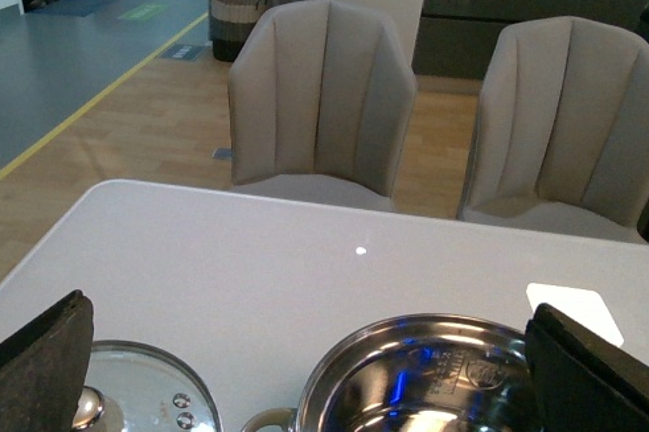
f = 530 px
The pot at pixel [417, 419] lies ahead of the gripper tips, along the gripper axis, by 19.1 cm.
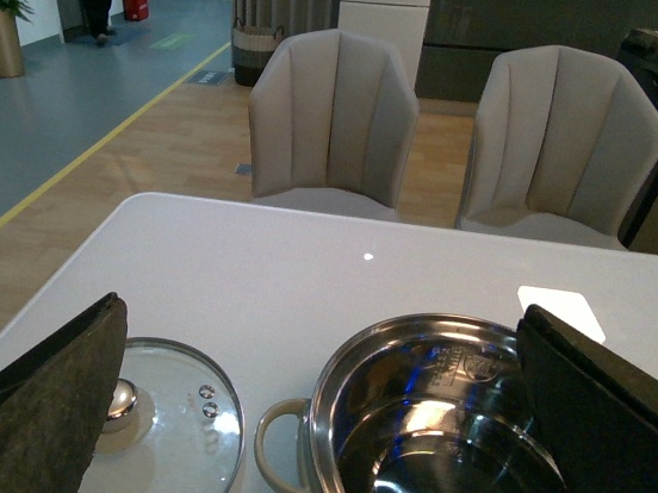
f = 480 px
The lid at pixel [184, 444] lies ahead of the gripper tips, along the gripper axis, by 20.5 cm.
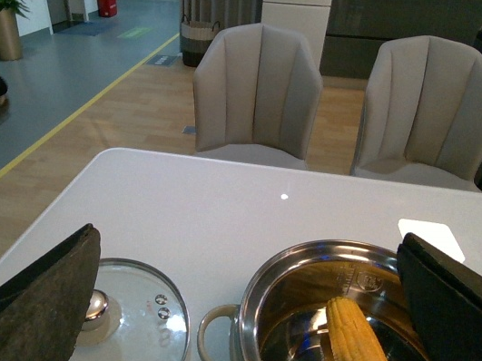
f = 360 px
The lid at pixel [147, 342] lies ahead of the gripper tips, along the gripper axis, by 20.1 cm.
